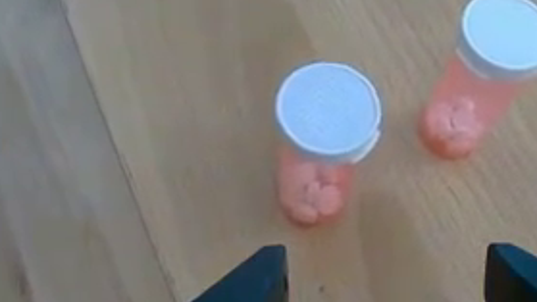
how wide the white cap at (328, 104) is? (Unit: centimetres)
2.6

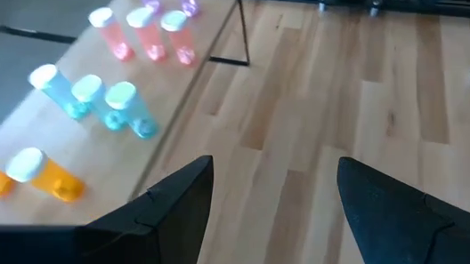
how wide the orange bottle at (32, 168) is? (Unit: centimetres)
2.5

